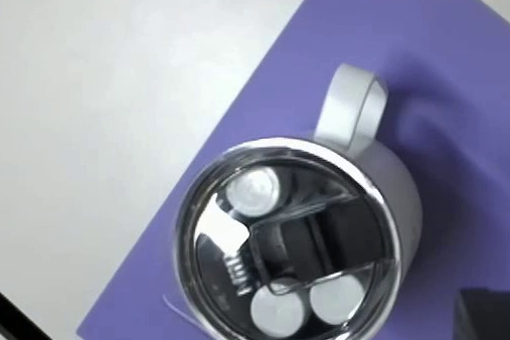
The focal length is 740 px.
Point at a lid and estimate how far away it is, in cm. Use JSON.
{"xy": [287, 226], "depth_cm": 27.0}
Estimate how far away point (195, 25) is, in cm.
35.5
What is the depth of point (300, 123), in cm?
35.6
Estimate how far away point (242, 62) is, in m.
0.35
